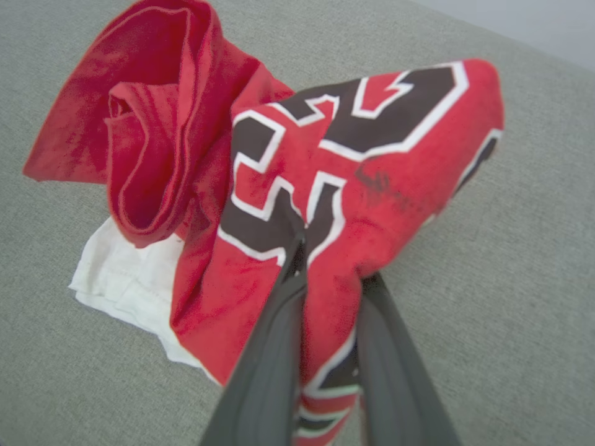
### From this vantage point, how far off is pixel (546,144), in centimeters? No need to be exact. Format: JSON
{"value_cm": 22}

### From this vantage point, how far off is pixel (155,17), in centimeters? No need to be exact. Format: JSON
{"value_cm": 13}

### From this vantage point, how far off is pixel (371,314), in centimeters? No need to be exact. Format: JSON
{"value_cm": 7}

